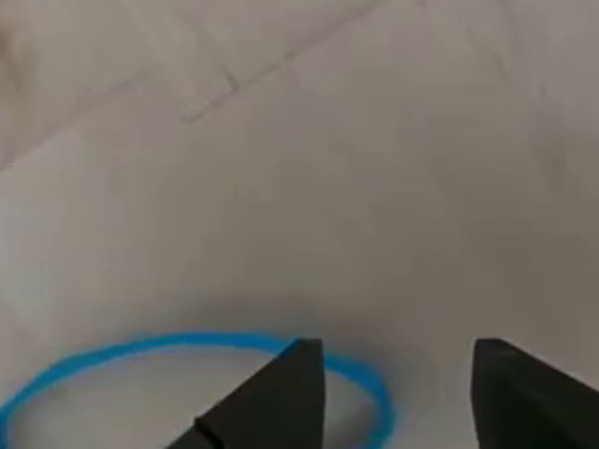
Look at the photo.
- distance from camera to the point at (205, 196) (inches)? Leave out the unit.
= 4.7
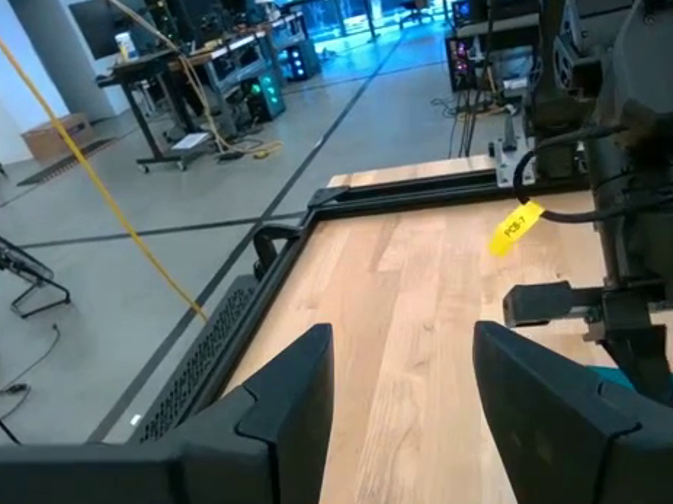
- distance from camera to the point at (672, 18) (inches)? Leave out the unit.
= 7.7
